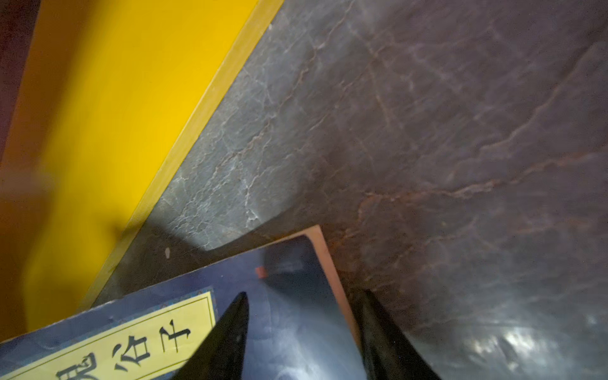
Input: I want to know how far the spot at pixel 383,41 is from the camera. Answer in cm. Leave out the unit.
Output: 9
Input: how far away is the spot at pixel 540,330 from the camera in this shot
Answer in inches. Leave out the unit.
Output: 3
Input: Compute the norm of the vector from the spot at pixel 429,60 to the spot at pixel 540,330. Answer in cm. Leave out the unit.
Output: 10
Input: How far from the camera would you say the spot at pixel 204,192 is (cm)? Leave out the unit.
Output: 13
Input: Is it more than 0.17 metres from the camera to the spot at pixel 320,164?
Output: No
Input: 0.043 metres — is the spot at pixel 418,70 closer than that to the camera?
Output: No
